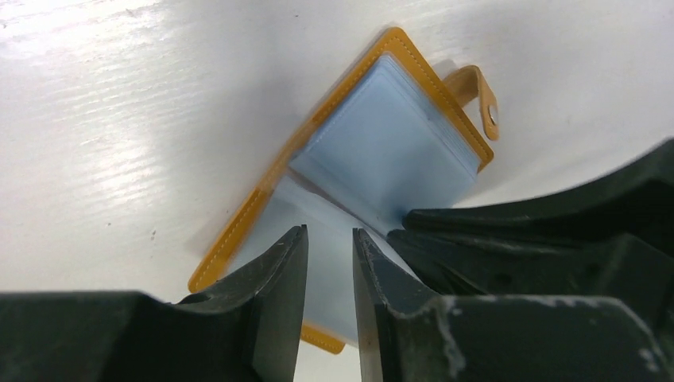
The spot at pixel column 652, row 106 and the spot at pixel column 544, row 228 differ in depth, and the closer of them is the spot at pixel column 544, row 228.
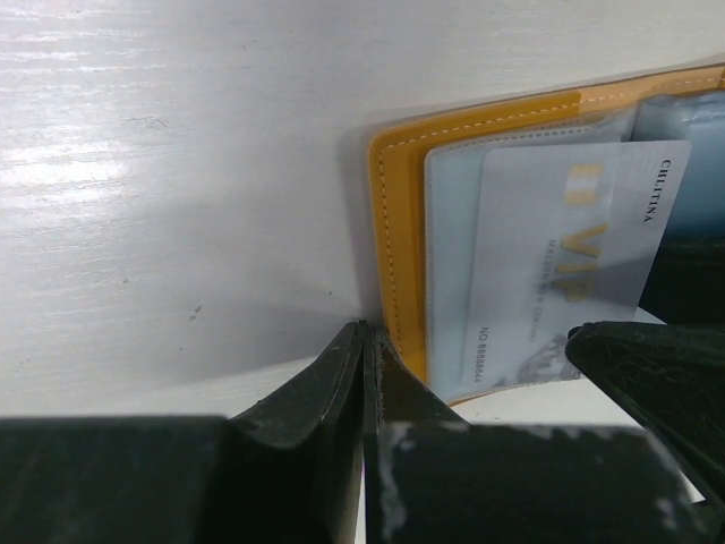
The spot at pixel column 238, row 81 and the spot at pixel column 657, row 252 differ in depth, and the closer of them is the spot at pixel column 238, row 81.
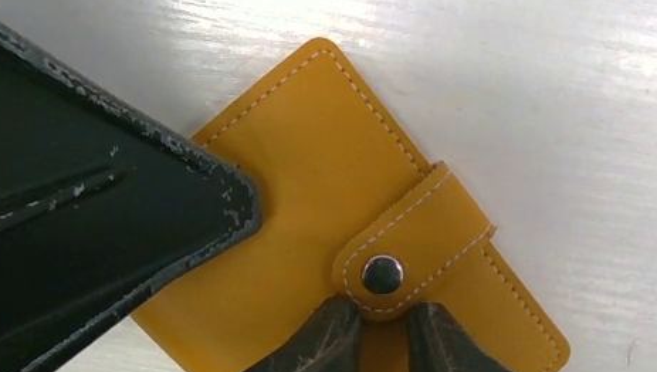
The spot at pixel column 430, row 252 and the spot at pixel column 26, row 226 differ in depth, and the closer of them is the spot at pixel column 26, row 226.
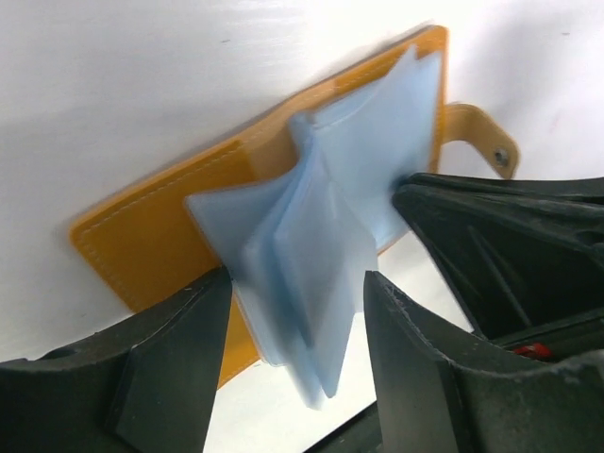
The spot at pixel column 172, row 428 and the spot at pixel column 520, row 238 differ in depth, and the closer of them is the spot at pixel column 172, row 428.
